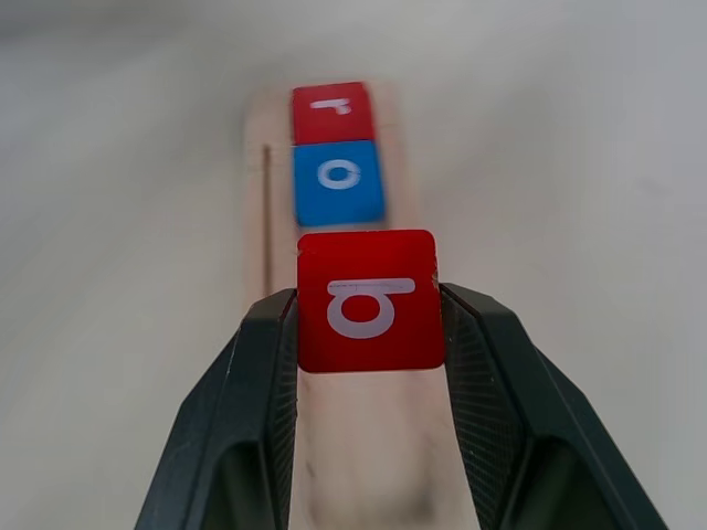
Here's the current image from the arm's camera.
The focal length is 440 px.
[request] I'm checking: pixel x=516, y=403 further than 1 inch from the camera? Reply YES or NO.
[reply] YES
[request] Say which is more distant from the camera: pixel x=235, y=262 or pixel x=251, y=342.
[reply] Pixel x=235, y=262
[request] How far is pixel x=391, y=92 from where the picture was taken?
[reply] Around 7.2 inches
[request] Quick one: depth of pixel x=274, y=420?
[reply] Around 2.4 inches
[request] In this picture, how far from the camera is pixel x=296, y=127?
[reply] Around 6.9 inches
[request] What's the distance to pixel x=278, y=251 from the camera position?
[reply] Around 6.2 inches
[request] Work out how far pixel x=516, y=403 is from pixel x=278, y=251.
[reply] Around 4.4 inches
